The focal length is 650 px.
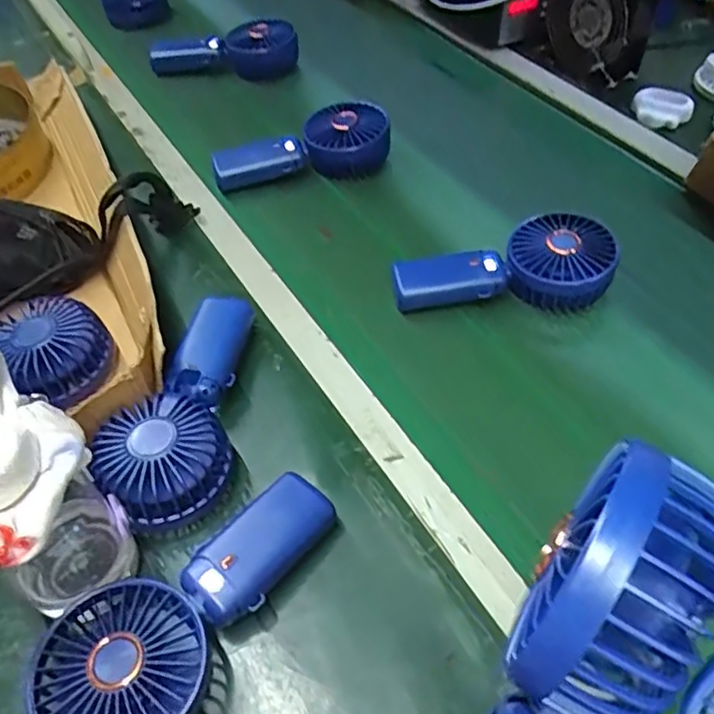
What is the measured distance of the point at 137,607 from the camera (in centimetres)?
35.1

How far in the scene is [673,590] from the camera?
176 mm

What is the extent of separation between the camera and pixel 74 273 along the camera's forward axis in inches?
21.03

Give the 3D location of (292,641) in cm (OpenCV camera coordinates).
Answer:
(-3.7, 16.3, 37.1)

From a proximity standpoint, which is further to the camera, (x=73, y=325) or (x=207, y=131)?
(x=207, y=131)

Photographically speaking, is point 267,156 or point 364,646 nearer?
point 364,646

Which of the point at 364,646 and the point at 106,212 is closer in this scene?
the point at 364,646

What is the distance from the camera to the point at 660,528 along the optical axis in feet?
0.586

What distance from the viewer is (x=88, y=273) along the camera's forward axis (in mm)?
548

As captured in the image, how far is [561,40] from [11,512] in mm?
792

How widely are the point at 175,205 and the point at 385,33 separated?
0.588 m

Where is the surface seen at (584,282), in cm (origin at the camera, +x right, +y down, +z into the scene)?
(18.0, -5.9, 51.2)

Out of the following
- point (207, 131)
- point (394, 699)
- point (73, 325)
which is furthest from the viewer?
point (207, 131)

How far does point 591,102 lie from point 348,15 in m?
0.437

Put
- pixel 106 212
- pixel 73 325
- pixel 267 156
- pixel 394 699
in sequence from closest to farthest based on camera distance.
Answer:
pixel 394 699 → pixel 73 325 → pixel 106 212 → pixel 267 156

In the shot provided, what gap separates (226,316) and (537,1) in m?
0.597

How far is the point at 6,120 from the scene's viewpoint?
0.673 meters

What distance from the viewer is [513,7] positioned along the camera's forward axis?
2.587 ft

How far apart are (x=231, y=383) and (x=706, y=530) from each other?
344mm

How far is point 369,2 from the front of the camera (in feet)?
3.519

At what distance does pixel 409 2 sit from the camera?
0.939 meters

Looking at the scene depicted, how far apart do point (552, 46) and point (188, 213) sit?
1.664 feet

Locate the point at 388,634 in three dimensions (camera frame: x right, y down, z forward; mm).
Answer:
(18, 159, 371)
